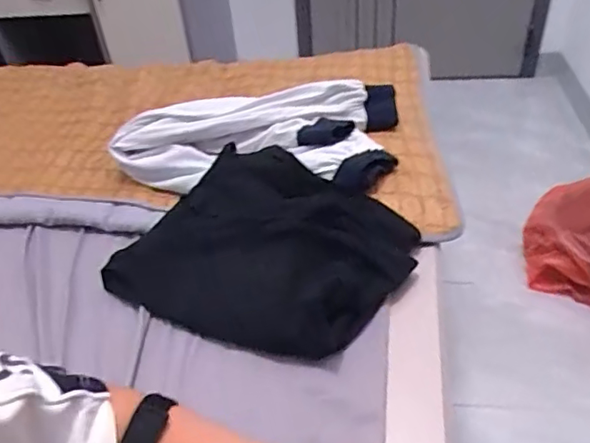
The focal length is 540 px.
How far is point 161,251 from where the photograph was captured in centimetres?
69.5

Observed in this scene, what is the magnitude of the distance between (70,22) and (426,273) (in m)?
1.540

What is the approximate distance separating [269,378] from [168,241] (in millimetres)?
240

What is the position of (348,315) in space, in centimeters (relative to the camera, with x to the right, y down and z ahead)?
(6.0, 10.4, 60.0)

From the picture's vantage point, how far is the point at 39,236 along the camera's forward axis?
2.629ft

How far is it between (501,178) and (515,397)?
986 millimetres

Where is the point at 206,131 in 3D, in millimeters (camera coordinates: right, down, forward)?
(-136, -138, 832)

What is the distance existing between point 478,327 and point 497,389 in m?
0.152

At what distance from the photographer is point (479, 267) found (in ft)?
4.465

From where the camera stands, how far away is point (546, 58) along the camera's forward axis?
2219 mm

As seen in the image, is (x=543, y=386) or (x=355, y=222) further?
(x=543, y=386)

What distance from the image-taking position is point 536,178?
193.5 cm

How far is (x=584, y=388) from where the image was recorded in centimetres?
113.3

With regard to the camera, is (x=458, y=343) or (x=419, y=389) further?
(x=458, y=343)

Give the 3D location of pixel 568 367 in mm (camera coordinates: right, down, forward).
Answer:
(591, 316, 1173)

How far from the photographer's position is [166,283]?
688 mm

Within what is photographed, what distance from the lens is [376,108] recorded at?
0.947 meters

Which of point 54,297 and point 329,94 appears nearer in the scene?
point 54,297

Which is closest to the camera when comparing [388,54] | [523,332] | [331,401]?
[331,401]

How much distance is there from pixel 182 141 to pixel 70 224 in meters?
0.204

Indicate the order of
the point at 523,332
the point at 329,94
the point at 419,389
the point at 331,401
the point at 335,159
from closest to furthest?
the point at 331,401, the point at 419,389, the point at 335,159, the point at 329,94, the point at 523,332

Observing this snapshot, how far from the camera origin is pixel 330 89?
0.901 m

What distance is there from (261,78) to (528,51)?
166.3 centimetres
